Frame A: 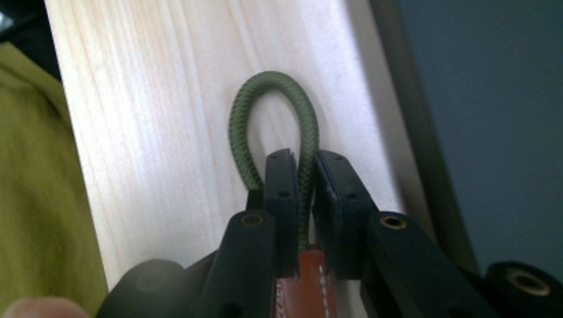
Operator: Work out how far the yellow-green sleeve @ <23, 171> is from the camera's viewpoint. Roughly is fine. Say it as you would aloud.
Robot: seven inches
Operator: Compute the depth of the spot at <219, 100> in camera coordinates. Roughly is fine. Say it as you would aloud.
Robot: five inches
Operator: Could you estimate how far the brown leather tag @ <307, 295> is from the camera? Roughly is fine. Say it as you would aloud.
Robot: three inches
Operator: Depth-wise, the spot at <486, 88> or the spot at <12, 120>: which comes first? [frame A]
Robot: the spot at <486, 88>
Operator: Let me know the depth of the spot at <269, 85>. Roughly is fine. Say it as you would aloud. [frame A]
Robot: four inches
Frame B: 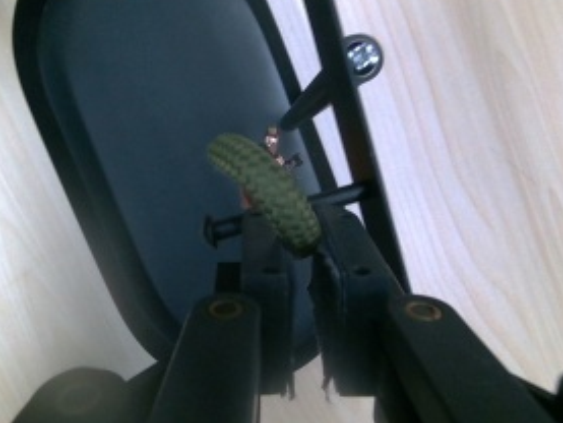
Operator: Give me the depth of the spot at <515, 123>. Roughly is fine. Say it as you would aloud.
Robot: twelve inches
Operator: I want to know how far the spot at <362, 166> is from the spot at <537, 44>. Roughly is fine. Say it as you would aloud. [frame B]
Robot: ten inches
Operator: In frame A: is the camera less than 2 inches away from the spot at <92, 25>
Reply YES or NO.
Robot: NO
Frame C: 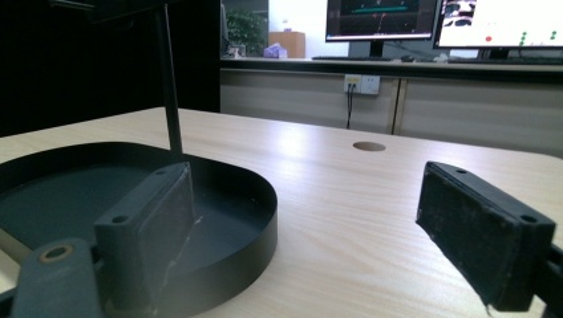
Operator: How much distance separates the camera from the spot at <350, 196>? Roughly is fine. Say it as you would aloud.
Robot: eleven inches
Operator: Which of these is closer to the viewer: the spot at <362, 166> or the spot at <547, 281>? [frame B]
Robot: the spot at <362, 166>
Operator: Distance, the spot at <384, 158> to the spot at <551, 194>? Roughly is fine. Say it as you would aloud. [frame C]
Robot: seven inches
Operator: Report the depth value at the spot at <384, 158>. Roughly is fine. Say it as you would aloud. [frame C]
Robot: sixteen inches
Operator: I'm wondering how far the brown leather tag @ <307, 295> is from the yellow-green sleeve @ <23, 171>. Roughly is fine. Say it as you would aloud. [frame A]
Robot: seven inches
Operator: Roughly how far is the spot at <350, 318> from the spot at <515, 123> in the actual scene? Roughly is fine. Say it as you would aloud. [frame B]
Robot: eleven inches
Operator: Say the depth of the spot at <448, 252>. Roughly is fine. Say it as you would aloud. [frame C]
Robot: three inches
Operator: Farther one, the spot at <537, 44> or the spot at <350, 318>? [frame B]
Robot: the spot at <537, 44>
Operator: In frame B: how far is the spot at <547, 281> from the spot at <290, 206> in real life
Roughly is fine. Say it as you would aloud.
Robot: twelve inches
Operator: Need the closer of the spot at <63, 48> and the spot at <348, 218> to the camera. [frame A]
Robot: the spot at <348, 218>
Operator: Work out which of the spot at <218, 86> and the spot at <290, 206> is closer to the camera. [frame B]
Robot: the spot at <290, 206>
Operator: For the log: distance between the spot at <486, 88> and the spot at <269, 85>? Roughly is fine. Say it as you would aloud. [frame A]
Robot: three inches
